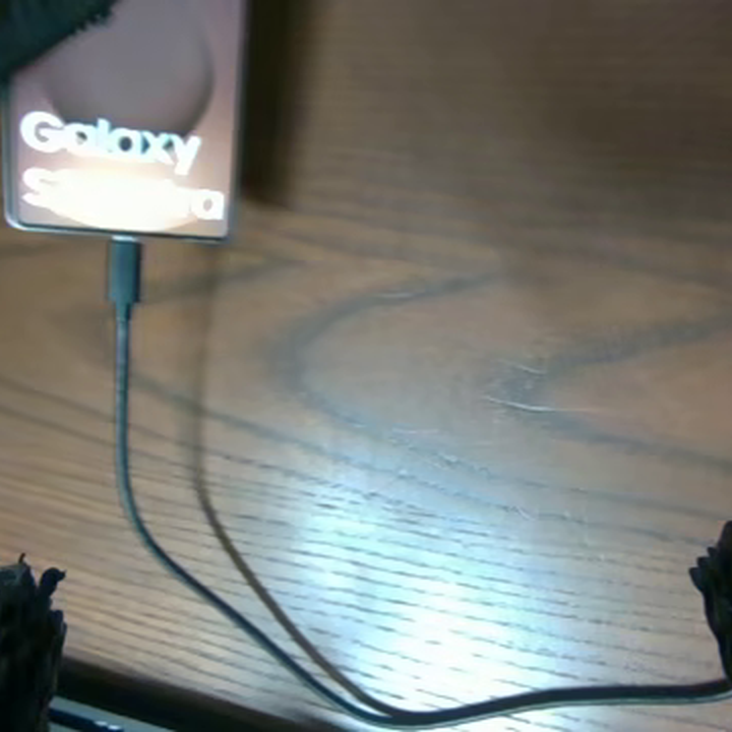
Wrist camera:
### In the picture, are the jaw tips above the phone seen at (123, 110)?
No

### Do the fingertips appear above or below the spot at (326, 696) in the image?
Above

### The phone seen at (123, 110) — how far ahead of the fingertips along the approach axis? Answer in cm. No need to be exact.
17 cm

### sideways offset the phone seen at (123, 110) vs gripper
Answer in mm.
Left by 81 mm

